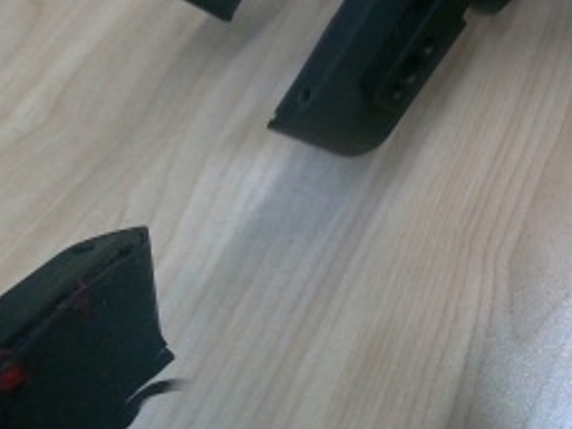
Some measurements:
What distance separates point 311,321 from the camera? Use a full sentence. Looking through the camera, point 311,321 is about 15.7 cm away.
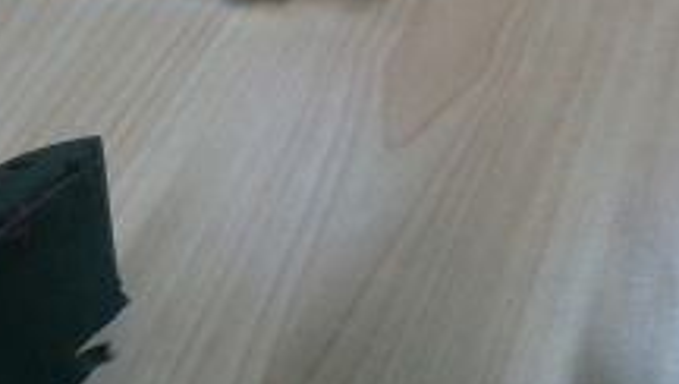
What distance separates point 677,7 from the camera? Use a full sentence. Looking through the camera, point 677,7 is about 16.0 cm away.
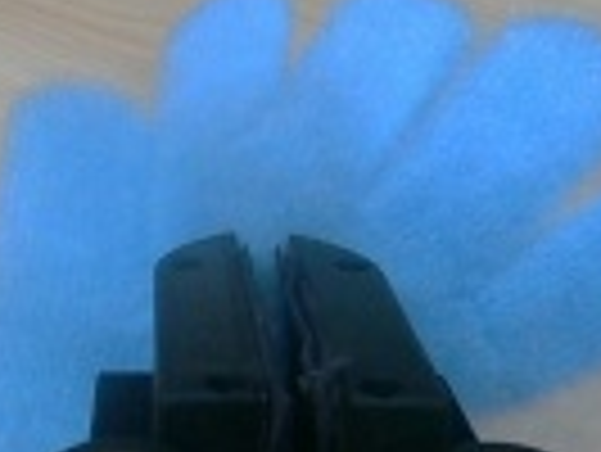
What distance separates point 368,128 from the camera? Use a full sentence. Looking through the camera, point 368,128 is about 20.3 cm away.
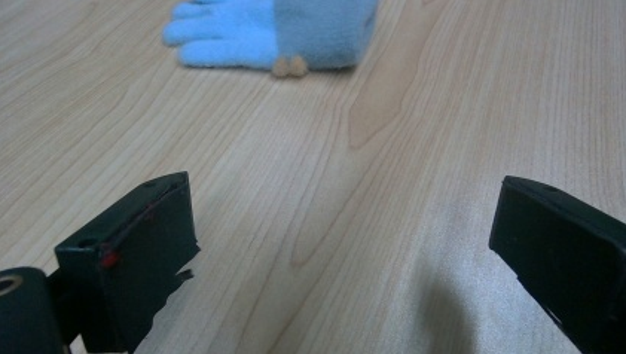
What distance separates point 268,192 from the camera? Use a full sentence. Looking through the camera, point 268,192 is about 13.5 cm away.
